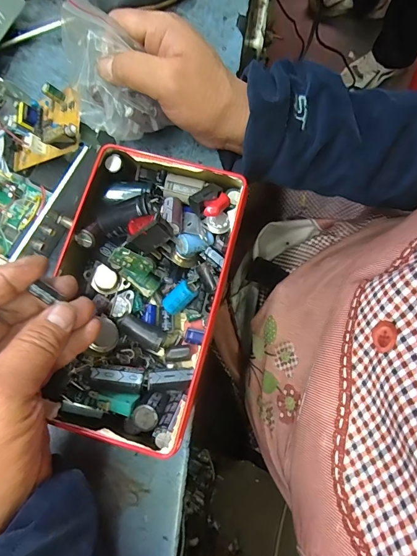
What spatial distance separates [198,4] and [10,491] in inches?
17.69

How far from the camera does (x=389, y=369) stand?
0.602 ft

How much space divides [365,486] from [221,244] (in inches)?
6.89

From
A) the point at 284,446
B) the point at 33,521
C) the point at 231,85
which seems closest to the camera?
the point at 33,521

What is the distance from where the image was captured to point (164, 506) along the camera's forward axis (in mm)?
293

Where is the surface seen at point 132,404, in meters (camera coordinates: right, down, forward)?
(-0.053, 0.088, 0.261)

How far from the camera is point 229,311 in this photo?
475 millimetres

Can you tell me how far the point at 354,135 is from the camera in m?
0.30

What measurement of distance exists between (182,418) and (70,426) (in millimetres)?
71

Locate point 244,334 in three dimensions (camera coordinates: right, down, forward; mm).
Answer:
(45, 69, 453)

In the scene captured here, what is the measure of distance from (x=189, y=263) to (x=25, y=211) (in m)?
0.16

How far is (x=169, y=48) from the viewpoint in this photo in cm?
26.6

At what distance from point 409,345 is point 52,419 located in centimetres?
21.7

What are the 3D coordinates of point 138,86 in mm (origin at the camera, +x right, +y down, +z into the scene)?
(-53, -146, 267)

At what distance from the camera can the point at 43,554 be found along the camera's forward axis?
0.536ft

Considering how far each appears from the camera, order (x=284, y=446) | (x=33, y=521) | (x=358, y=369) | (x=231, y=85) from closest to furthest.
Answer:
1. (x=33, y=521)
2. (x=358, y=369)
3. (x=231, y=85)
4. (x=284, y=446)

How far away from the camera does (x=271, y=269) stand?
428 mm

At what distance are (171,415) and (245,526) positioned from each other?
3.264 ft

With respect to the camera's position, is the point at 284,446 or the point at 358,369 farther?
the point at 284,446

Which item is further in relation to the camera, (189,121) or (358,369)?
(189,121)

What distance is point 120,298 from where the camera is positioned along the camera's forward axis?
291mm

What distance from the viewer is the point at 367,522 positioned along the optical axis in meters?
0.18

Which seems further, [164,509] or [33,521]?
[164,509]
